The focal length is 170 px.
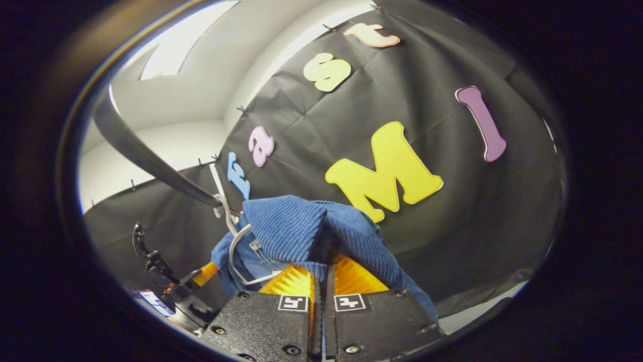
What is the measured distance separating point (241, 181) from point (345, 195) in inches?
29.14

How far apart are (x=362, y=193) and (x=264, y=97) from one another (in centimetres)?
81.3

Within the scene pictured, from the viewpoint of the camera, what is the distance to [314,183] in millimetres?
679

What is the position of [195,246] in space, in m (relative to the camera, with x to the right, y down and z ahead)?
(-1.004, 0.577, 0.919)

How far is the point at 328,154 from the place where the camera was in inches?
24.83

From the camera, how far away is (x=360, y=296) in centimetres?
6.2

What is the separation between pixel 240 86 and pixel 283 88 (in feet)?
4.50

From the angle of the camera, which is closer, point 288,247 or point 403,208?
point 288,247

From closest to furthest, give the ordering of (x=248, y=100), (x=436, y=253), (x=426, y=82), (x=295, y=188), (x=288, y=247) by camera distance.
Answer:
(x=288, y=247) → (x=426, y=82) → (x=436, y=253) → (x=295, y=188) → (x=248, y=100)

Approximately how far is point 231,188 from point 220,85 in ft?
4.91

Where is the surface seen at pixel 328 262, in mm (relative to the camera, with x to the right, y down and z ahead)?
(5, 70, 110)

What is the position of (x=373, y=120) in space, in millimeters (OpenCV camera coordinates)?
(181, -240, 519)

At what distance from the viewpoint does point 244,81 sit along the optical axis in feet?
4.82

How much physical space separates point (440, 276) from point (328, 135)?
0.82m

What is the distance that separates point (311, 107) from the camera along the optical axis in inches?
26.06

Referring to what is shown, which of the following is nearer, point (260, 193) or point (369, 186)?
point (369, 186)

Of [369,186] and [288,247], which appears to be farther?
[369,186]

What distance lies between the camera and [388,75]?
17.85 inches

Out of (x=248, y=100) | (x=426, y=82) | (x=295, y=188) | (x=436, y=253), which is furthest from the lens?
(x=248, y=100)

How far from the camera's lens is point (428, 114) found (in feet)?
1.35

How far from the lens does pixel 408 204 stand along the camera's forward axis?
48.7cm

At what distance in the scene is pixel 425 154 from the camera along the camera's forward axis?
0.44 m

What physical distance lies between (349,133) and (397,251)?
1.750 feet
